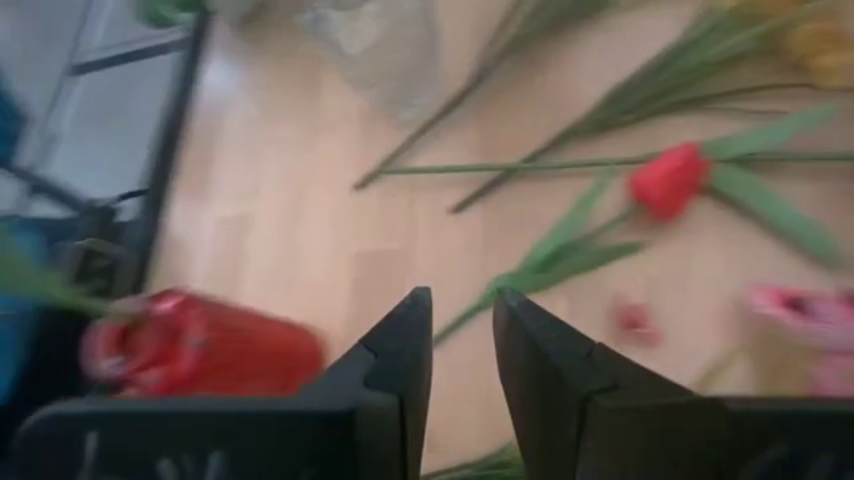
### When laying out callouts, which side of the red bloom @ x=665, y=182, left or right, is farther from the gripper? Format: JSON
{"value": "right"}

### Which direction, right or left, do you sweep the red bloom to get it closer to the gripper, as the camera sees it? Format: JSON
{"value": "left"}

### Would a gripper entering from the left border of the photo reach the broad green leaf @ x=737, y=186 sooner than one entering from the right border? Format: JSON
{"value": "no"}

